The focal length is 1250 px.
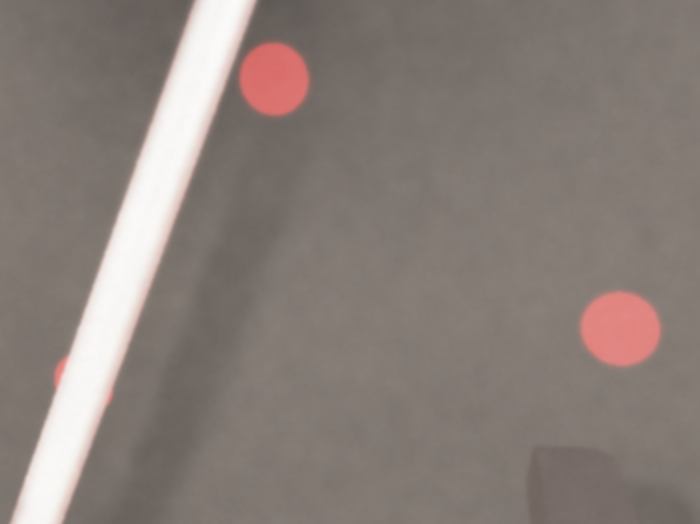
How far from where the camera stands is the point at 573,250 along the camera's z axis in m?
0.123

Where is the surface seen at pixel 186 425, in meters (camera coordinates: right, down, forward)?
(-0.018, 0.018, 0.139)

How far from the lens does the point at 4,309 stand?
142 millimetres

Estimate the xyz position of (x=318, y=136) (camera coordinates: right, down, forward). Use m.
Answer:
(-0.003, -0.013, 0.127)

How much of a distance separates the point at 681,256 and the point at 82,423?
0.062 meters

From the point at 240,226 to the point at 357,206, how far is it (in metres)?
0.013

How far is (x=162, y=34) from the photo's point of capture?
0.422ft

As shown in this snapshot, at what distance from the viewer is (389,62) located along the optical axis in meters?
0.123

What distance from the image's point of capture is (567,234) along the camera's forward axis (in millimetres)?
123

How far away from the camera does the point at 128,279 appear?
0.401 feet

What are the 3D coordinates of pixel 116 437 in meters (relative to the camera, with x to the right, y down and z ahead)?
(-0.027, 0.020, 0.142)

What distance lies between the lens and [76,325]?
0.140 meters

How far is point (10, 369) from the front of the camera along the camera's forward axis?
144mm

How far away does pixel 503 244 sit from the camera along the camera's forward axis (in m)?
0.124
